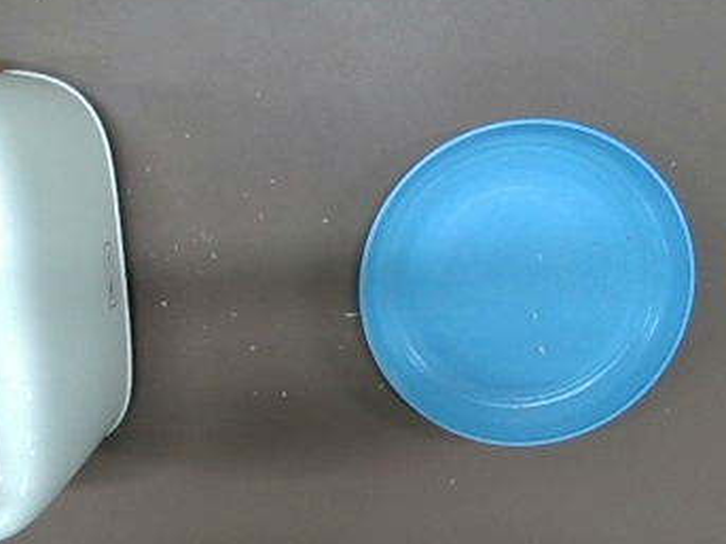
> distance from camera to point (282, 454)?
53.0 cm
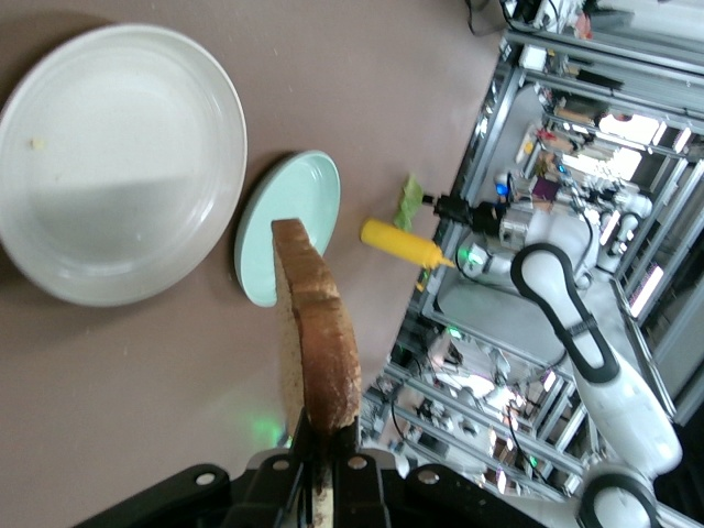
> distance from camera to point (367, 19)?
52.9 cm
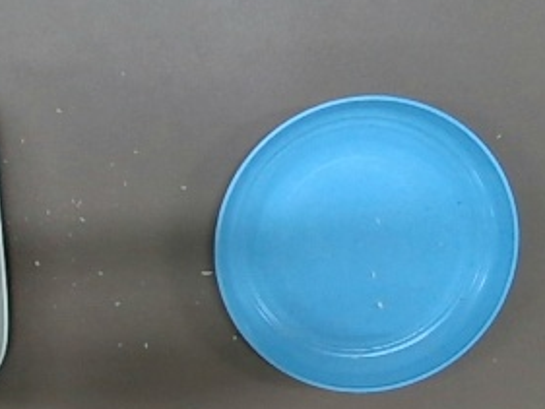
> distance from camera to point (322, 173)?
50.6 cm
